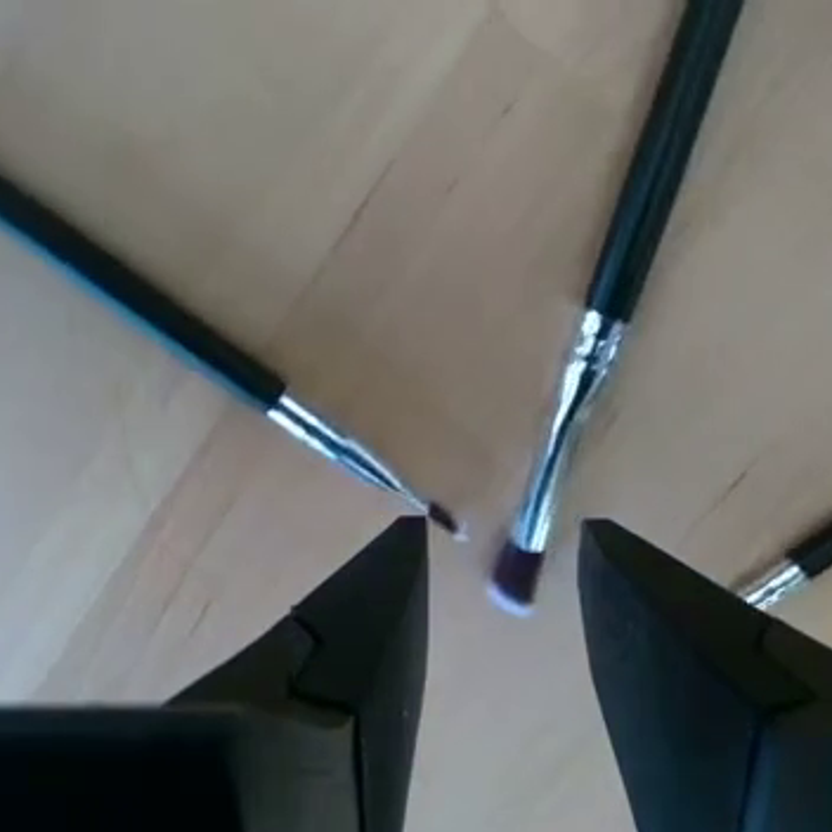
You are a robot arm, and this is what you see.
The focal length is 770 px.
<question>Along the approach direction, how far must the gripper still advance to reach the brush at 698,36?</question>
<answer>1.1 inches</answer>
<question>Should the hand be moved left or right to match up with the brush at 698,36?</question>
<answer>right</answer>
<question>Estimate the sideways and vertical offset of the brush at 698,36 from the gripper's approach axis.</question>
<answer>1.1 inches to the right, 2.7 inches up</answer>
